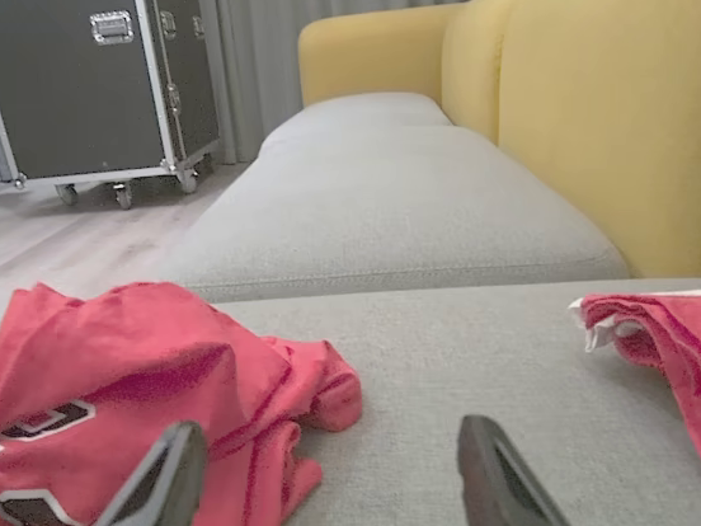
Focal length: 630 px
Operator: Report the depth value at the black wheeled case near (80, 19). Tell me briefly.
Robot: About 258.5 centimetres.
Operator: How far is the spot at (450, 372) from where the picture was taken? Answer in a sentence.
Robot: Its depth is about 35.0 centimetres.
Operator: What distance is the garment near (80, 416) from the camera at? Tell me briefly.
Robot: Somewhere near 19.0 centimetres.
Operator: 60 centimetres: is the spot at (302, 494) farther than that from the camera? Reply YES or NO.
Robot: NO
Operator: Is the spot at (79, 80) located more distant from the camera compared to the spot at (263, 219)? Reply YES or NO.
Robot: YES
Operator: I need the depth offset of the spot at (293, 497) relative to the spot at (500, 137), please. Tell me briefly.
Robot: Estimated -137.8 centimetres.
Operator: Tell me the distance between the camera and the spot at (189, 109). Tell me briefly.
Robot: About 305.7 centimetres from the camera.
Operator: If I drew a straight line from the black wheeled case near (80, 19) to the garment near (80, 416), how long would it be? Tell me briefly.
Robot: ~275.9 centimetres
